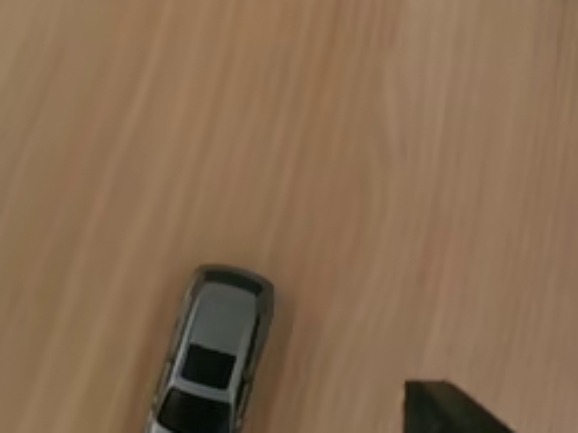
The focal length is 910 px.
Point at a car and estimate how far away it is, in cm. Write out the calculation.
Position in the image: (200, 403)
Endpoints: (162, 373), (248, 396)
Apparent size = √((248 - 162)² + (396 - 373)²) = 89 px
Physical size ≈ 2.5 cm
Distance = focal length · physical size / apparent size = 910 · 2.5 / 89 = 25.6 cm
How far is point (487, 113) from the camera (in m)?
0.310
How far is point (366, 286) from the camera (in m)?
0.286
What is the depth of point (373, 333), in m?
0.281
